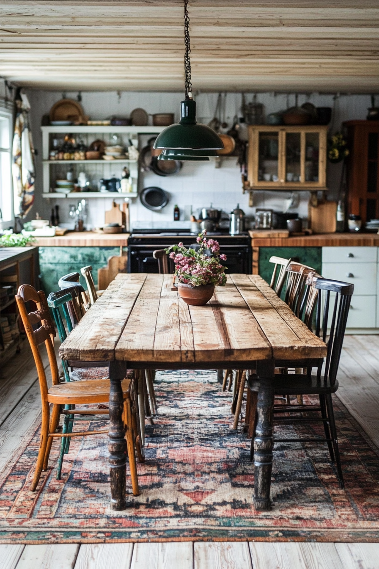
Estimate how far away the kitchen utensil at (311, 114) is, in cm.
648.4
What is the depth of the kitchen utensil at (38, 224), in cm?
621.1
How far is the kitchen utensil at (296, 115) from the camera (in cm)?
620.7
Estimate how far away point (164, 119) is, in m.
6.445
